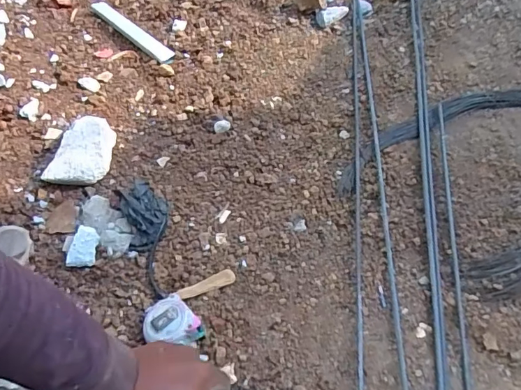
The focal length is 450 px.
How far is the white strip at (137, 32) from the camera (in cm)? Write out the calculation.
Endpoints: (91, 4), (171, 60)
Real size ~ 20.7 cm
Size in the image = sqrt((171 - 91)**2 + (60 - 4)**2) = 98 px
Depth = focal length * real size / size in the image = 450 * 20.7 / 98 = 95.1 cm
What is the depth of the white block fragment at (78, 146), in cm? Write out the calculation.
Endpoints: (44, 169), (109, 169)
Real size ~ 10.6 cm
Size in the image = 109 - 44 = 65 px
Depth = focal length * real size / size in the image = 450 * 10.6 / 65 = 73.4 cm
